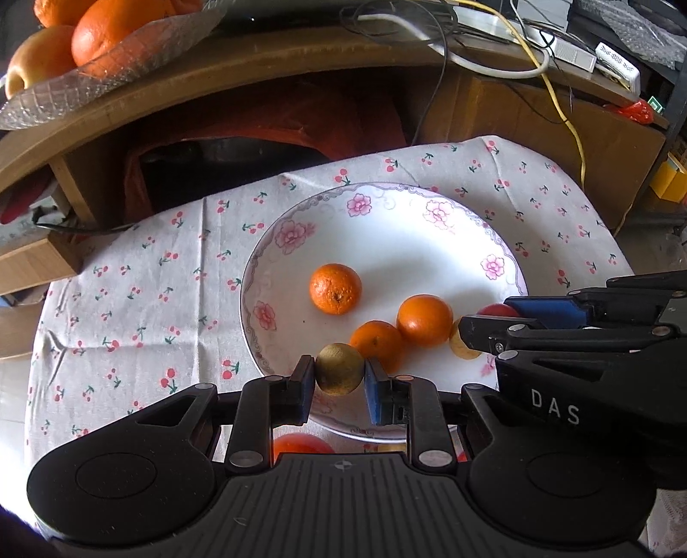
sensor-to-white floral plate at (463, 222) distance - 22.7 centimetres
the brown-green round fruit at (340, 374) camera depth - 14.2 centimetres
real distance pixel (597, 335) to the brown-green round fruit at (340, 374) - 10.7 centimetres
range to the larger tomato at (300, 444) - 14.5 centimetres
farther one between pixel (331, 288) and pixel (341, 262) - pixel (341, 262)
